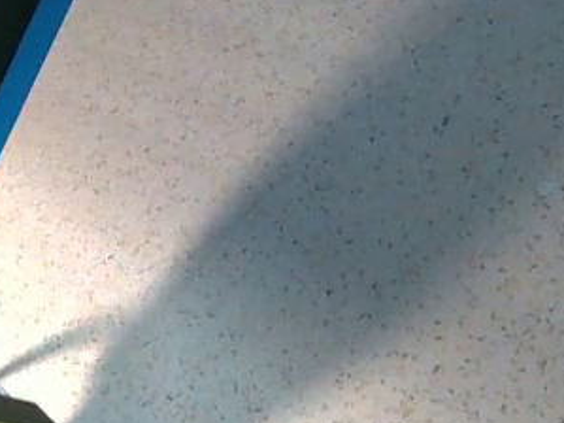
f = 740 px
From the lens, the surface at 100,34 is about 60.3 cm away.
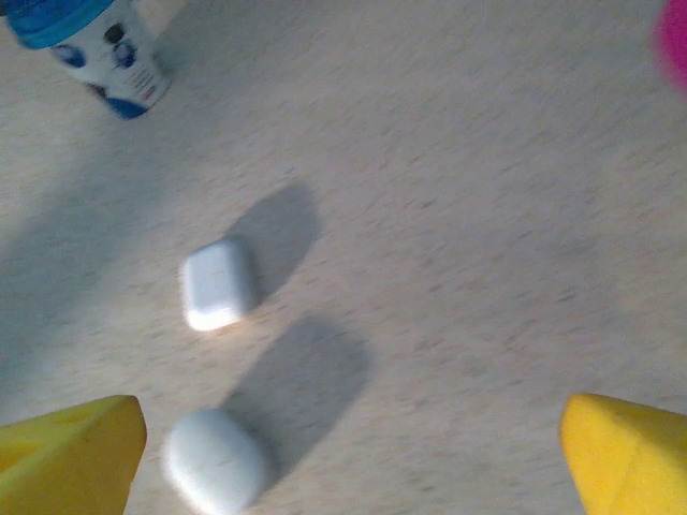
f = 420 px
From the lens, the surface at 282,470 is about 22.7 cm away.
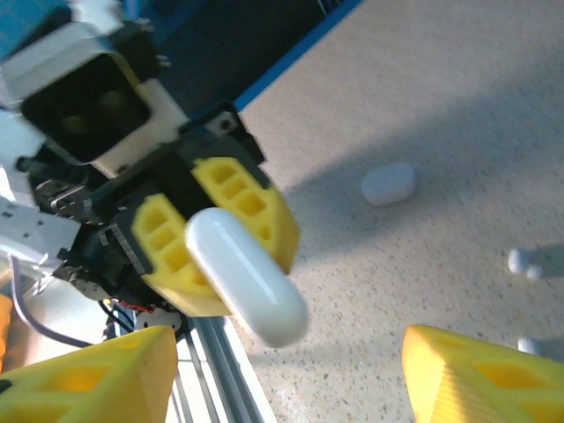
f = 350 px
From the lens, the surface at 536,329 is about 25.9 cm away.
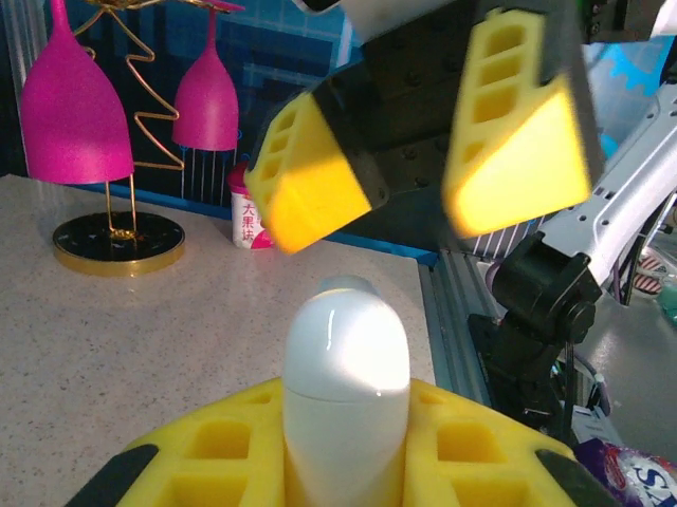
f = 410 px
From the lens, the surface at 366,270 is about 61.2 cm away.
